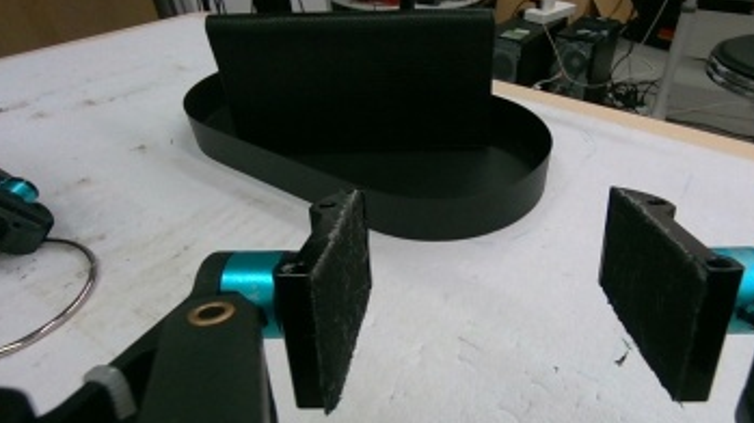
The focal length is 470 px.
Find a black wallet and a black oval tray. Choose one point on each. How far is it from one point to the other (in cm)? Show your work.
Black wallet: pixel (355, 80), depth ≈ 32.2 cm
Black oval tray: pixel (448, 206), depth ≈ 25.9 cm
Offset across the image ≈ 11.2 cm
Depth offset = 32.2 - 25.9 = 6.3 cm
Distance = √(offset across the image² + depth offset²) = √(11.2² + 6.3²) = 12.9 cm
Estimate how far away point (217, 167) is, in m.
0.34
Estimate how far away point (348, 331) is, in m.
0.10
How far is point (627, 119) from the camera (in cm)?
42.8
